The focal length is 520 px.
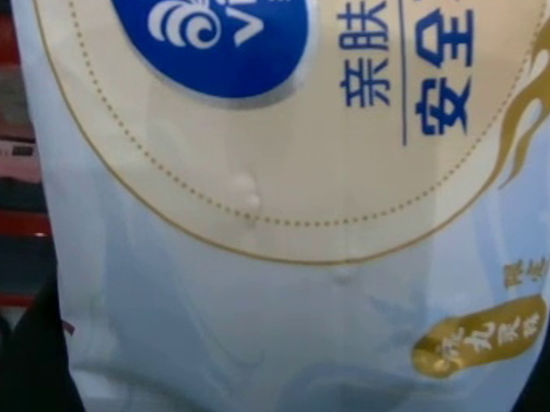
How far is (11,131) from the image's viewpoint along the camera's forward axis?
0.698 meters

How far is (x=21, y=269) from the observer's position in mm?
1023

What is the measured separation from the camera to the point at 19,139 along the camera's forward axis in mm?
697

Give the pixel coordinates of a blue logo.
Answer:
(258, 59)

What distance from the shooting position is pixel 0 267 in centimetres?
101.6

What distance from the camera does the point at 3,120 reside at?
0.701m
